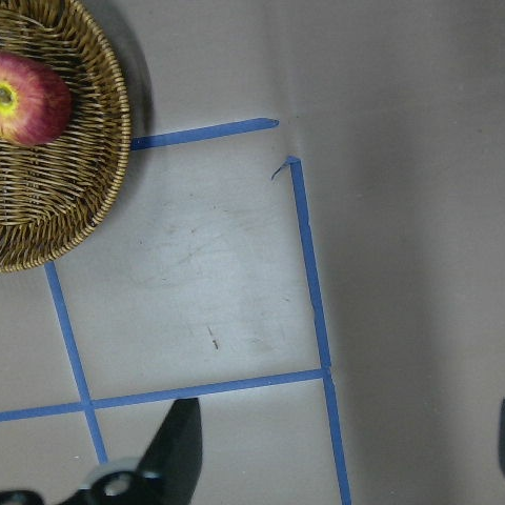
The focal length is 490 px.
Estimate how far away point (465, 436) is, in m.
0.49
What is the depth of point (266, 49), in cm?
40.4
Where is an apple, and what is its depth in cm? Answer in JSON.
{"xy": [15, 97], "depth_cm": 36.1}
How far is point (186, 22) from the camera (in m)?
0.40
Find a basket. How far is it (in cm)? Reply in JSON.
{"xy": [34, 202], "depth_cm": 43.6}
